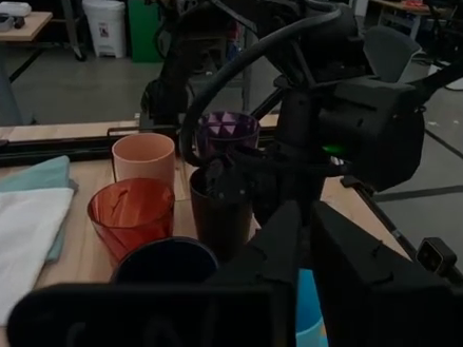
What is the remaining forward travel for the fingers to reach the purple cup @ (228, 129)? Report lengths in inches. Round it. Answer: 15
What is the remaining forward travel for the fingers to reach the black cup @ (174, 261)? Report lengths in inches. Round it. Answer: 8
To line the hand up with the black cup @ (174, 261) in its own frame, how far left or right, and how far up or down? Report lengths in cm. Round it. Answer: left: 12, down: 17
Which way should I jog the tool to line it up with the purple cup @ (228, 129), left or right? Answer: left
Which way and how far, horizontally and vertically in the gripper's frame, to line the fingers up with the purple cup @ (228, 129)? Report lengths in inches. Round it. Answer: left: 3, down: 3
